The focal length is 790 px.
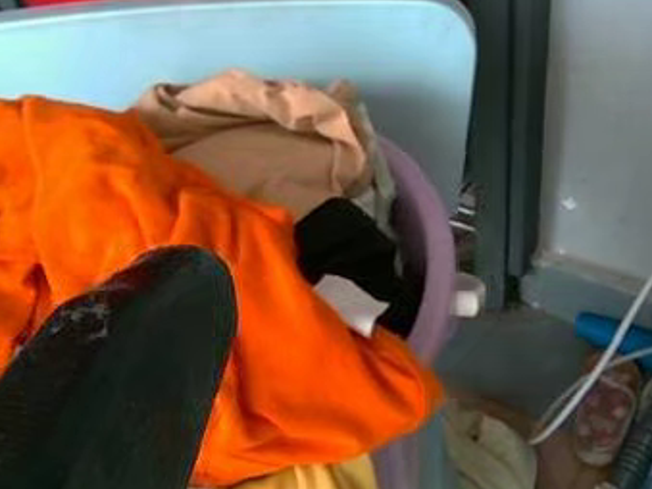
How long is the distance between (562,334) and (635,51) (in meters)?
0.408

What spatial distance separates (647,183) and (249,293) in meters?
0.736

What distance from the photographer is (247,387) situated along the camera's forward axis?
0.958 ft

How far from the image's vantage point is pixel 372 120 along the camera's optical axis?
20.78 inches

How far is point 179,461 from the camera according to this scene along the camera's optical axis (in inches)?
3.52

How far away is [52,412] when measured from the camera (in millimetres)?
66

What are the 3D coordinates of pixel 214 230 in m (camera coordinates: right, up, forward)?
(-0.042, 0.006, 0.314)

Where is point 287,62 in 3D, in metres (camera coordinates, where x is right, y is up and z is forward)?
(-0.024, 0.119, 0.520)

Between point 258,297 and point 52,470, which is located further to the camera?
point 258,297

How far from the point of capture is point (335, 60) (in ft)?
1.684

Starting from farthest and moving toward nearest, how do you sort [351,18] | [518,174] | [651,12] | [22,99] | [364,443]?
[518,174] > [651,12] > [351,18] > [22,99] > [364,443]

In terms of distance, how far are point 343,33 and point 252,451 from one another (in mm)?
303

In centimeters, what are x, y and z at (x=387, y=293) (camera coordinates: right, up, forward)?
(3.0, -2.4, 37.4)

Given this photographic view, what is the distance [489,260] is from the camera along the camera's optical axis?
109.6 centimetres

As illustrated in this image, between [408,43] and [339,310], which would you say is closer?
[339,310]

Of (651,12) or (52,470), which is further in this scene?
(651,12)

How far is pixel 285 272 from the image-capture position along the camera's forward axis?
12.19 inches

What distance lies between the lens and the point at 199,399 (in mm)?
97

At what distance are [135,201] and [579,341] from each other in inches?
33.34

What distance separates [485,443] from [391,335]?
25.95 inches

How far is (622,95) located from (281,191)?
627 millimetres

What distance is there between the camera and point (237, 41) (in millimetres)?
520

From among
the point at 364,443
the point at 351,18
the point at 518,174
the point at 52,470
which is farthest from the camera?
the point at 518,174
